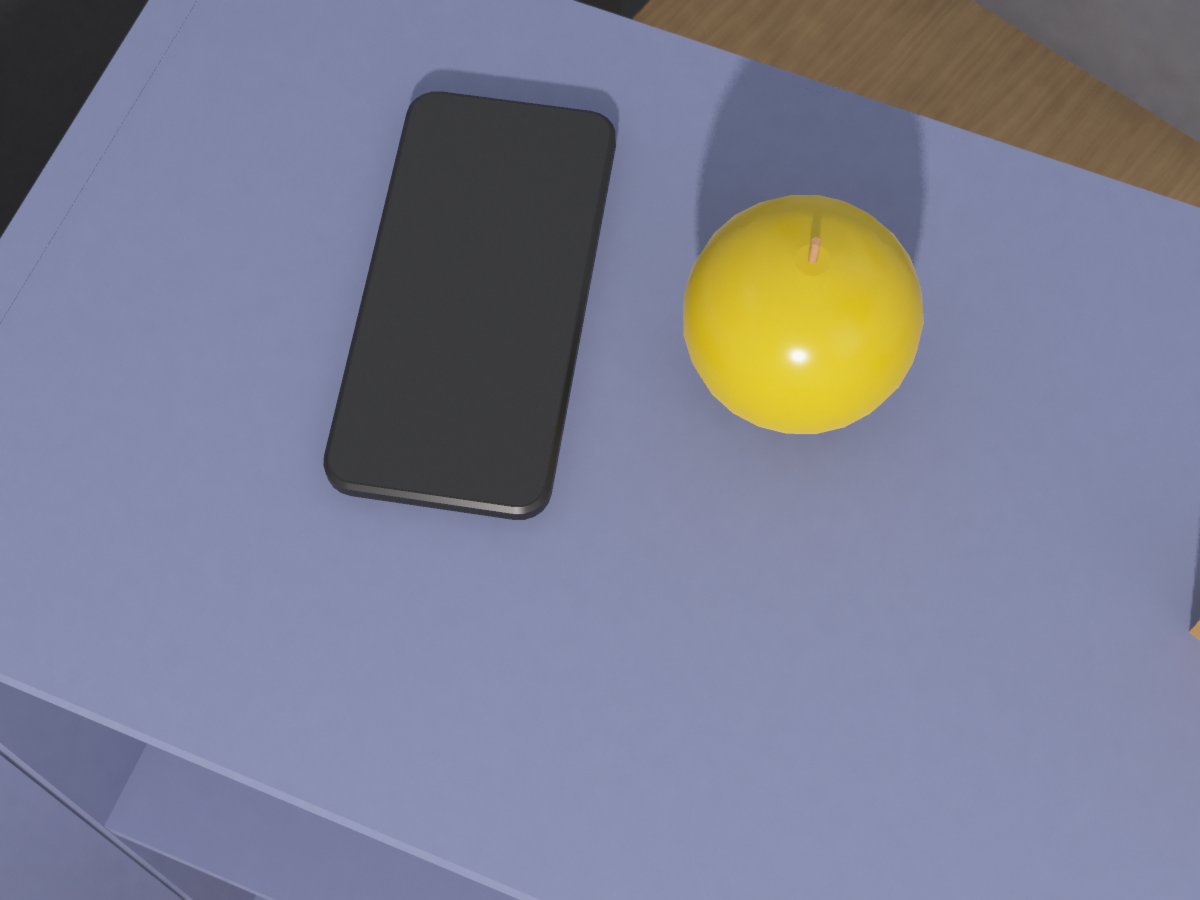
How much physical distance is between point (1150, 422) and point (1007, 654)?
0.088 meters

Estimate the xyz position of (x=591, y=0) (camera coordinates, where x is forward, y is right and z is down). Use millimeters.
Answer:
(1719, -8, -424)

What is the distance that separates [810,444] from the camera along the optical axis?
0.548m

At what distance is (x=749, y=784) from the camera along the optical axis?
0.507m

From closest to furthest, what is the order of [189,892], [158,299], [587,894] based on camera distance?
[587,894]
[158,299]
[189,892]

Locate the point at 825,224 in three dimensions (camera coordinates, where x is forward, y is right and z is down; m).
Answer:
(0.507, 0.063, -0.063)

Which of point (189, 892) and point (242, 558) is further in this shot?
point (189, 892)

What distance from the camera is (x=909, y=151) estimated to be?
58.9cm

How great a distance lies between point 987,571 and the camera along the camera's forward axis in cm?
53.1

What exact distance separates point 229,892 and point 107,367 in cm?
56.2

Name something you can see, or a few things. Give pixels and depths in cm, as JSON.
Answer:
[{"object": "phone", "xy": [473, 307], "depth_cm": 55.9}]

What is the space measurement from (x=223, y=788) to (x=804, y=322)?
0.435 meters

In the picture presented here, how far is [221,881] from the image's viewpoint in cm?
102.1

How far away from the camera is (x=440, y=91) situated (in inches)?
23.33

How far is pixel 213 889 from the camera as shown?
3.320 ft

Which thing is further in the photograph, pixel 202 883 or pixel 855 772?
pixel 202 883

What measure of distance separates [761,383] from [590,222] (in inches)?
3.78

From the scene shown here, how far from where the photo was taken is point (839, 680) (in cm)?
51.9
